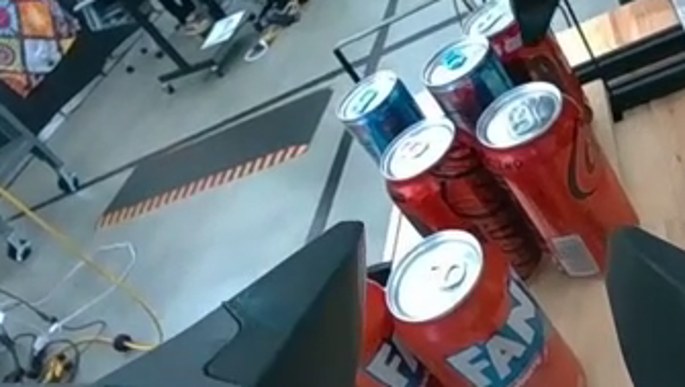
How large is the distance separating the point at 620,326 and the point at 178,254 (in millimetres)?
2911

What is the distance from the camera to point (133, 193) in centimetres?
372.2

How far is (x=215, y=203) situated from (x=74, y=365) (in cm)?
83.1

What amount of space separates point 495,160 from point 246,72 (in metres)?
3.883

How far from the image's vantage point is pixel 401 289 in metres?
0.334

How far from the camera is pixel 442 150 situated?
15.53 inches

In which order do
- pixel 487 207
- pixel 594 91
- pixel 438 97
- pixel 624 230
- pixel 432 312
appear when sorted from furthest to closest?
pixel 594 91 > pixel 438 97 > pixel 487 207 > pixel 432 312 > pixel 624 230

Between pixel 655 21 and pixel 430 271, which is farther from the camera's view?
pixel 655 21

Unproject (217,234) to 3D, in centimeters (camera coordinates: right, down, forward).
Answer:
(-50.2, 16.2, 284.9)

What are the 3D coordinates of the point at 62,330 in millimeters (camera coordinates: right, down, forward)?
(-1169, 570, 3028)

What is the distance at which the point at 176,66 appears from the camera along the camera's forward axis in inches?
187.09

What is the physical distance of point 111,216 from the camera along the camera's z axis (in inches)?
144.32

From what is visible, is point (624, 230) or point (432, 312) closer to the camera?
point (624, 230)

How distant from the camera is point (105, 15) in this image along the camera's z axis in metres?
4.830

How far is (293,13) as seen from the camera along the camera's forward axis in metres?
4.393

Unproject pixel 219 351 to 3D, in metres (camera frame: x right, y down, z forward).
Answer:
(-0.011, 0.015, 0.067)

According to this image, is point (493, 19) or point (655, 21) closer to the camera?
point (493, 19)

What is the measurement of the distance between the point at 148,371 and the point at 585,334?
0.374 meters

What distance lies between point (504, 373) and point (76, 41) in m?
5.960

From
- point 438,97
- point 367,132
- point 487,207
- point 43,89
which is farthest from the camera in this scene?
point 43,89

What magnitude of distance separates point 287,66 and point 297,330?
379.3 cm

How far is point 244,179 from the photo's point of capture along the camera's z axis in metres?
3.068

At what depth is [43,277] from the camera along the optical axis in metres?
3.578
